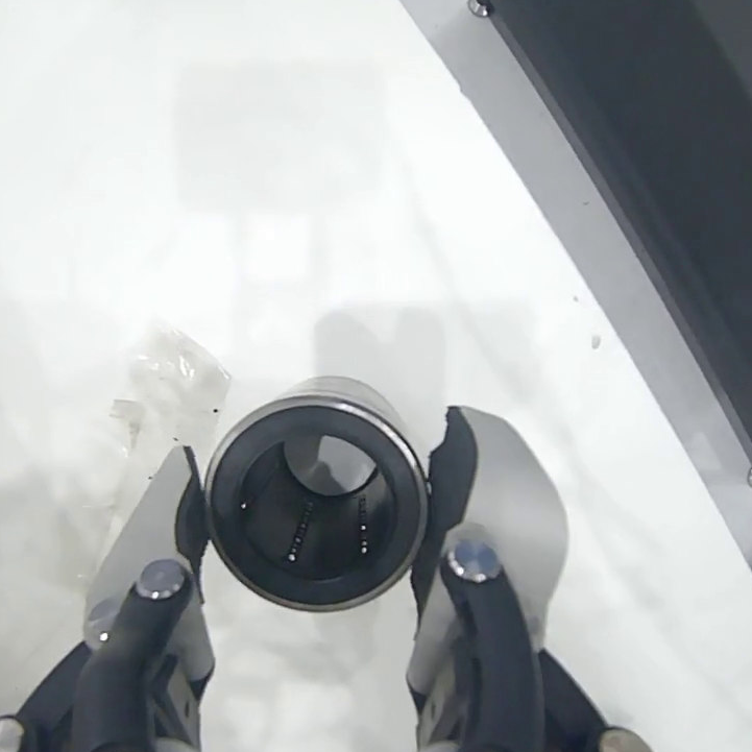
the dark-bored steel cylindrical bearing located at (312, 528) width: 48 mm
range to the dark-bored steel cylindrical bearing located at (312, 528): 128 mm
